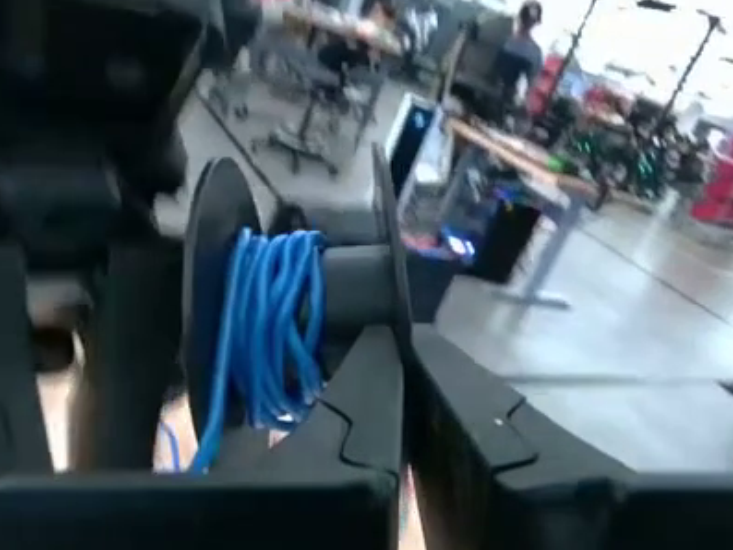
what is distance between the spot at (600, 375) and the black spool located at (359, 286)
Measure in meters. -> 2.98
From where the camera stands, is the spot at (600, 375) or the black spool located at (359, 286) closer? -> black spool located at (359, 286)
How far from the camera would you say the spot at (597, 370) is (meters)? -> 2.90
I'd like to know the distance between the spot at (226, 181) and the spot at (342, 397). Measure in meters. -> 0.07
Say the depth of the spot at (288, 28). Measure in meters. -> 4.29
Say the depth of the spot at (226, 181). Measure in meters. -> 0.13
Of the two, the spot at (259, 141) and the spot at (617, 248), which is closest to the camera? -> spot at (259, 141)
Not the pixel distance, the real one: how far is the spot at (259, 141) from the spot at (288, 28) (meters)? -> 0.90
